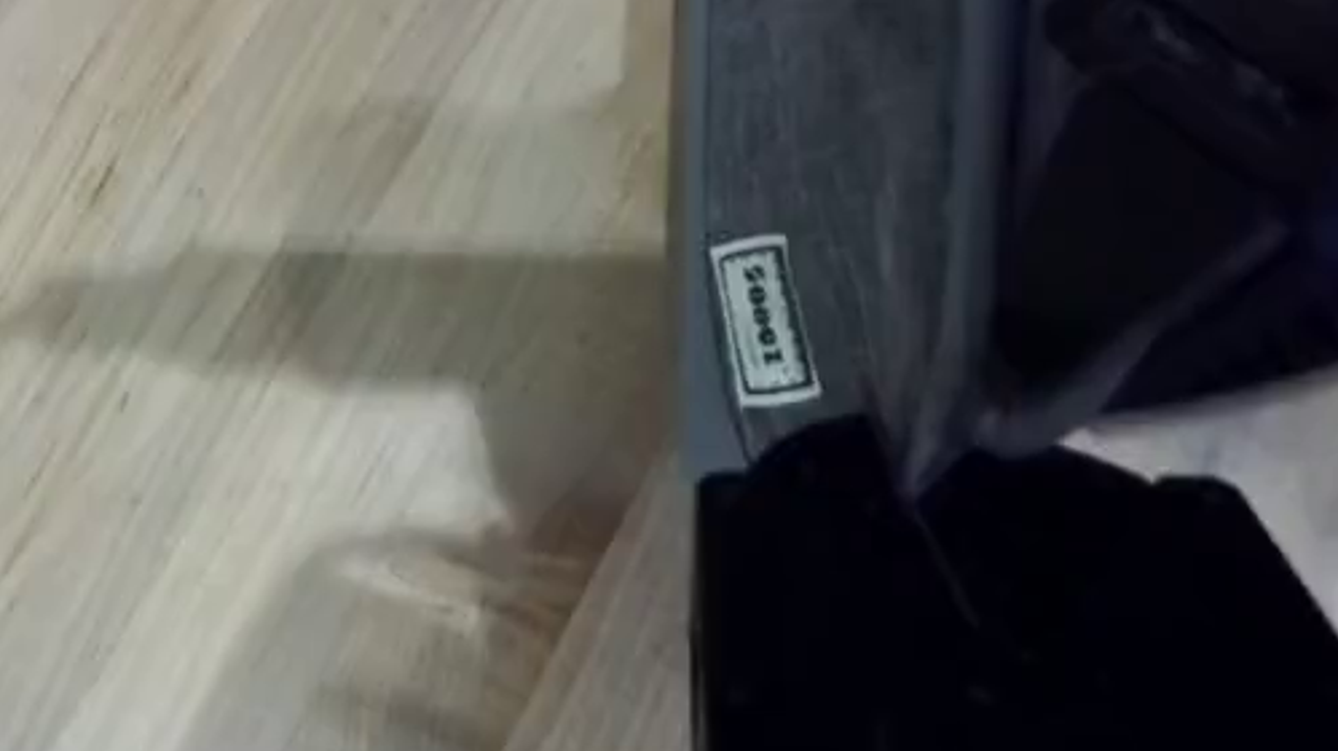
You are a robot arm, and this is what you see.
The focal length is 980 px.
the small white label maximum length = 3.4 cm
